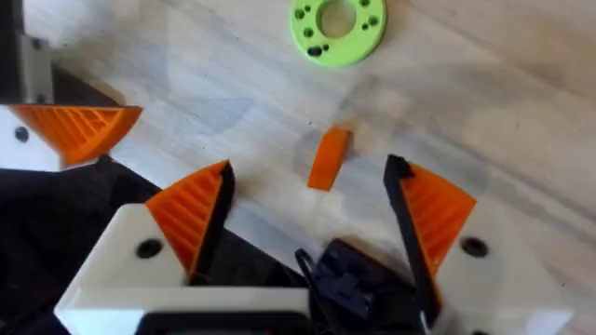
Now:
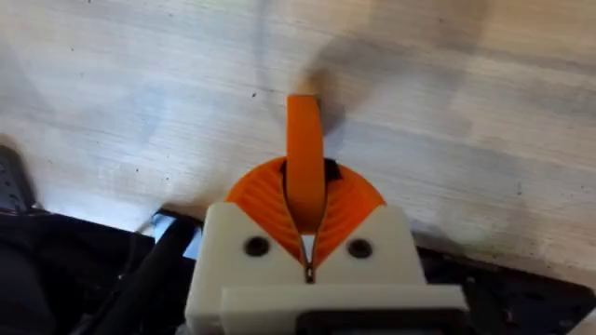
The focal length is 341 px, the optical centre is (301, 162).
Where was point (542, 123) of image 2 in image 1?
[478, 197]
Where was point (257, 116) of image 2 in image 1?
[306, 138]
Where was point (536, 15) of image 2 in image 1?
[485, 131]
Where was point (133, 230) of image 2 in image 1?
hidden
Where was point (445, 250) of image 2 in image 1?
[399, 275]
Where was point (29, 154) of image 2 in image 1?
hidden
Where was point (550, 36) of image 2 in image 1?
[491, 146]
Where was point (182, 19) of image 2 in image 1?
[286, 65]
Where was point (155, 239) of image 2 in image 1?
hidden
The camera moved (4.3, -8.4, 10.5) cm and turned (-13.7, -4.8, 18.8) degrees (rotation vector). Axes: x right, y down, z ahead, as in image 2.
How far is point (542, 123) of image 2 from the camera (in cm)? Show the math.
Same point in image 1: (478, 197)
Lens distortion: small
Without the rotation = (478, 197) rotated by (13.7, 4.8, -18.8) degrees = (509, 47)
Shift in y = 47 - 123 = -76 px
Pixels from centre = 47 - 162 = -115 px
Depth = (focal length × move down - pixels from centre × move ahead) / shift = (341 × (-8.4) - (-115) × 10.5) / (-76) = (-2864.4 - (-1207.5)) / (-76) = -1656.9 / (-76) = 21.8 cm
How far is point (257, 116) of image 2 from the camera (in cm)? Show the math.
Same point in image 1: (306, 138)
Lens distortion: small
Without the rotation = (306, 138) rotated by (13.7, 4.8, -18.8) degrees = (313, 49)
Shift in y = 49 - 116 = -67 px
Pixels from centre = 49 - 162 = -113 px
Depth = (focal length × move down - pixels from centre × move ahead) / shift = (341 × (-8.4) - (-113) × 10.5) / (-67) = (-2864.4 - (-1186.5)) / (-67) = -1677.9 / (-67) = 25.0 cm
